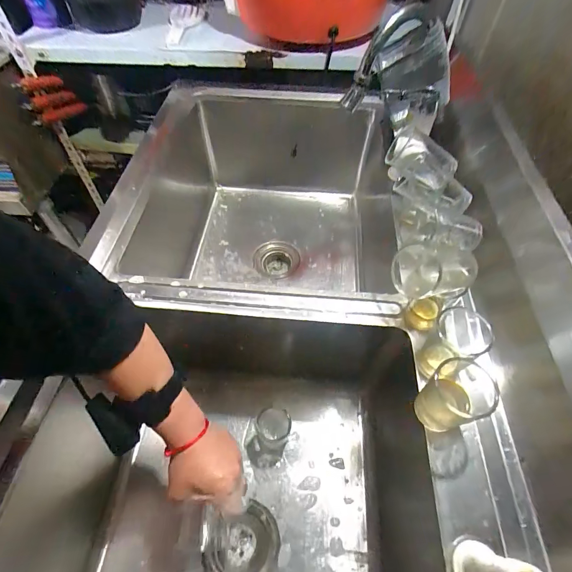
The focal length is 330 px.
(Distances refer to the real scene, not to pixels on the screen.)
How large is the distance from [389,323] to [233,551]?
0.425 metres

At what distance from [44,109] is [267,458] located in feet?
3.236

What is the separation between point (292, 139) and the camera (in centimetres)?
89.3

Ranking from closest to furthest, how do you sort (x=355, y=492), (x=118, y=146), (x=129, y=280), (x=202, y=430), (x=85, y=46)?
1. (x=202, y=430)
2. (x=129, y=280)
3. (x=355, y=492)
4. (x=85, y=46)
5. (x=118, y=146)

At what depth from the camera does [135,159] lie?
1013 mm

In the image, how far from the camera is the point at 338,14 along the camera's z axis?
781mm

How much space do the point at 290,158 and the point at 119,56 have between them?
0.462m

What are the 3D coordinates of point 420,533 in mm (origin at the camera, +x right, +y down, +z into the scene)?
(187, 346, 465)

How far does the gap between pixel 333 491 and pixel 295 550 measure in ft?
0.316

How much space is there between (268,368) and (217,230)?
1.389 ft

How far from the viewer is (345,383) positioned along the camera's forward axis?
599 millimetres

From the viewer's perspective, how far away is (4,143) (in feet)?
2.936

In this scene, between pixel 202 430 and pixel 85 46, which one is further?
pixel 85 46

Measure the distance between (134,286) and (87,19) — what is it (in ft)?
2.662

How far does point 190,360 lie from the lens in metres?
0.562

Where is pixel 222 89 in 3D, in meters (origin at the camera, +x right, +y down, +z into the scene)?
(-0.150, -0.465, 0.789)

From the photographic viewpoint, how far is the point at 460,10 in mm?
624

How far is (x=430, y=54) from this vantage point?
0.475m

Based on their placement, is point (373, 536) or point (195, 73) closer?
point (373, 536)

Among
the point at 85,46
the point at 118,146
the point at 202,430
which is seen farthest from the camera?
the point at 118,146

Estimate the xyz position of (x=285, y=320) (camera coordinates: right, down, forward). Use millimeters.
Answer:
(0, 46, 447)

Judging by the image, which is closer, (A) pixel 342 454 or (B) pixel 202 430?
(B) pixel 202 430

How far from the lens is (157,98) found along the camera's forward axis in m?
0.841
